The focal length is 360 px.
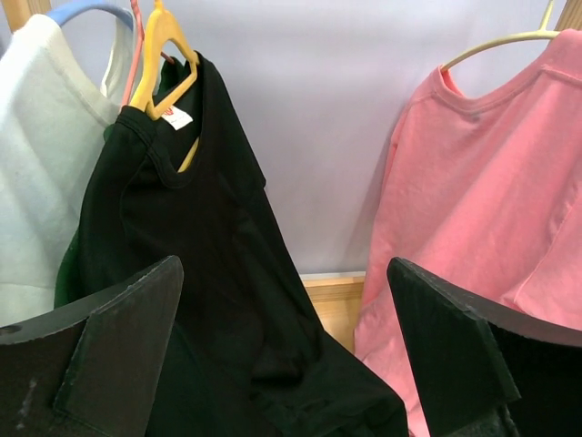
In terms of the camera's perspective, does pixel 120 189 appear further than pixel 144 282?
Yes

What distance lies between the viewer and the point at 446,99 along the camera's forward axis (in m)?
0.480

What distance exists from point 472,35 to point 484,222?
0.321m

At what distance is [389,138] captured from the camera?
0.608m

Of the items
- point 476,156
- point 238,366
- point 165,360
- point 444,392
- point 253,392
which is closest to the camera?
point 444,392

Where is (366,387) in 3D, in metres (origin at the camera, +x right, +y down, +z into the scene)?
(0.091, 0.203, 0.432)

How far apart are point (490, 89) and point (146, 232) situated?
1.968 ft

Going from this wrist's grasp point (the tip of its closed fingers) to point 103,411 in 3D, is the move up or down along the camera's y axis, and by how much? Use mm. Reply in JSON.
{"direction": "down", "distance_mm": 27}

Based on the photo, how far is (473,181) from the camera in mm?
416

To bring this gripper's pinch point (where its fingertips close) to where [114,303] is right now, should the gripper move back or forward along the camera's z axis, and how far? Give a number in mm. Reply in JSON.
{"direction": "back", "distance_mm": 56}

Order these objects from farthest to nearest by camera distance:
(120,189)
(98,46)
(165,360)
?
(98,46) > (165,360) > (120,189)

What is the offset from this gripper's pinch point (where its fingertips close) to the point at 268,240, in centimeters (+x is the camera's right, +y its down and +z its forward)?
(-3.1, 0.7, 35.0)

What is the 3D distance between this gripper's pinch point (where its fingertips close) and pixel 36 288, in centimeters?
13.1

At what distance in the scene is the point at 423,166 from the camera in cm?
51.8

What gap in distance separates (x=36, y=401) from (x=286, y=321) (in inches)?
16.26

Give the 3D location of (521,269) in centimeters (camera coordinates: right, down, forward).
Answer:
(23.4, 4.8, 35.9)

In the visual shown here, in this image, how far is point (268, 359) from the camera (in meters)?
0.389

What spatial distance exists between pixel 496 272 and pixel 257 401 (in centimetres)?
28.8

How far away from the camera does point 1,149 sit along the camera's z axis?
160 mm

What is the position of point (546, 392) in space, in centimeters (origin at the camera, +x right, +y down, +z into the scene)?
(4.4, 3.0, 6.1)

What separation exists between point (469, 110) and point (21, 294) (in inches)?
18.74

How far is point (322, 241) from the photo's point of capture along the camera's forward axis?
0.719 metres

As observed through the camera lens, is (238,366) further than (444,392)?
Yes

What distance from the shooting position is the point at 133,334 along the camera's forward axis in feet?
0.334

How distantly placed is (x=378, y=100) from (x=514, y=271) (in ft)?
1.085

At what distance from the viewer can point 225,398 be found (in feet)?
0.804

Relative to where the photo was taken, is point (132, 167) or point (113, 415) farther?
point (132, 167)
